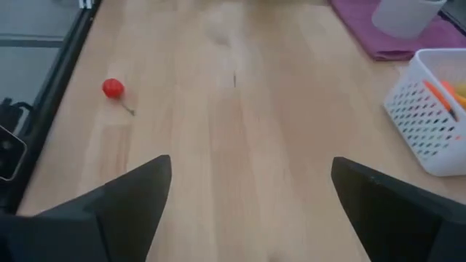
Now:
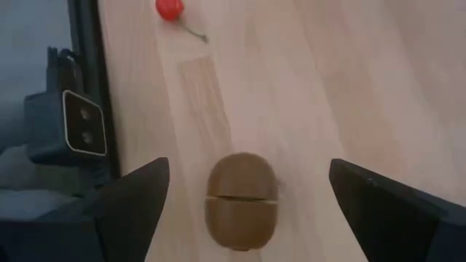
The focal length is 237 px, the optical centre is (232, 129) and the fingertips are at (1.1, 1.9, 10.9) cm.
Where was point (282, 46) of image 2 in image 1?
[188, 128]
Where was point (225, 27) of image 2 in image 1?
[151, 107]
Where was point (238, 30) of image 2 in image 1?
[160, 111]
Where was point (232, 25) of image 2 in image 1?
[156, 107]
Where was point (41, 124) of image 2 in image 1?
out of view
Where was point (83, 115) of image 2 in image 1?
[4, 145]
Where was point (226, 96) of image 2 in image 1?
[133, 156]
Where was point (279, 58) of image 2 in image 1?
[183, 135]
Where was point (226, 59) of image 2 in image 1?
[143, 129]
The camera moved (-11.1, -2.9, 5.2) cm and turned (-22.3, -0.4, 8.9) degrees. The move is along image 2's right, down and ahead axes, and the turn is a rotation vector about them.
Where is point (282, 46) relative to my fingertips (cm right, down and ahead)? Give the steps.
Same point in image 1: (188, 128)
Lens distortion: small
With the camera's turn undone = (188, 128) rotated by (22.3, 0.4, -8.9) degrees = (179, 39)
Shift in x = 179 - 282 = -103 px
Pixels from centre = 179 - 232 = -53 px
Depth = (focal length * move right - pixels from centre * move ahead) / shift = (237 * (-11.1) - (-53) * 5.2) / (-103) = (-2630.7 - (-275.6)) / (-103) = -2355.1 / (-103) = 22.9 cm
Right of the camera = (x - centre x) * depth / focal length = (282 - 232) * 22.9 / 237 = 4.8 cm
Down from the camera = (y - centre y) * depth / focal length = (46 - 129) * 22.9 / 237 = -8.0 cm
From the fingertips = (right, down, depth) - fingertips = (4.8, -8.0, 22.9) - (1.1, 1.9, 10.9) = (3.7, -9.9, 12.0) cm
Between the fingers? no
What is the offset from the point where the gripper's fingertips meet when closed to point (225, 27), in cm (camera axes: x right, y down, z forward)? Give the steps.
Same point in image 1: (151, 107)
Lens distortion: small
With the camera's turn undone = (151, 107) rotated by (22.3, 0.4, -8.9) degrees = (134, 21)
Shift in x = 134 - 225 = -91 px
Pixels from centre = 134 - 232 = -98 px
Depth = (focal length * move right - pixels from centre * move ahead) / shift = (237 * (-11.1) - (-98) * 5.2) / (-91) = (-2630.7 - (-509.6)) / (-91) = -2121.1 / (-91) = 23.3 cm
Right of the camera = (x - centre x) * depth / focal length = (225 - 232) * 23.3 / 237 = -0.7 cm
Down from the camera = (y - centre y) * depth / focal length = (27 - 129) * 23.3 / 237 = -10.0 cm
From the fingertips = (right, down, depth) - fingertips = (-0.7, -10.0, 23.3) - (1.1, 1.9, 10.9) = (-1.8, -11.9, 12.4) cm
Between the fingers? no
